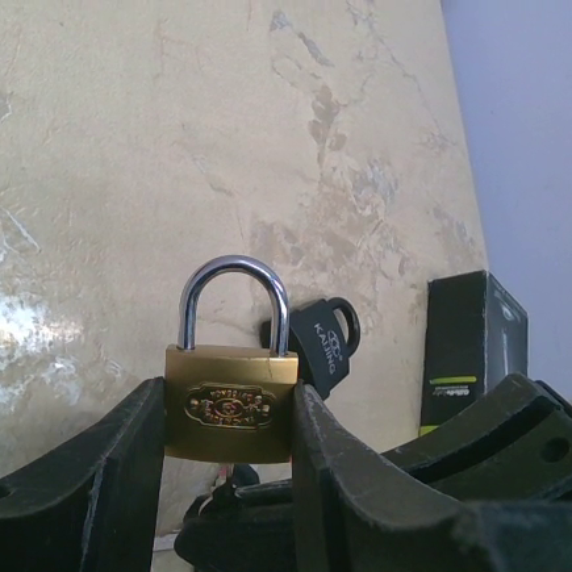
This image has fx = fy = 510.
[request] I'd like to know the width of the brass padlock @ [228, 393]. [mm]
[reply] ~36 mm.
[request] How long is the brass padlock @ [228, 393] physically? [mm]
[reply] ~58 mm.
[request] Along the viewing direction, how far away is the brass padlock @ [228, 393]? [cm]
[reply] ~14.2 cm.
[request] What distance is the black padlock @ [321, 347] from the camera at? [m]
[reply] ~0.303 m.
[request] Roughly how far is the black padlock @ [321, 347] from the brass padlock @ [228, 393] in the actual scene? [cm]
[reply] ~16.8 cm.
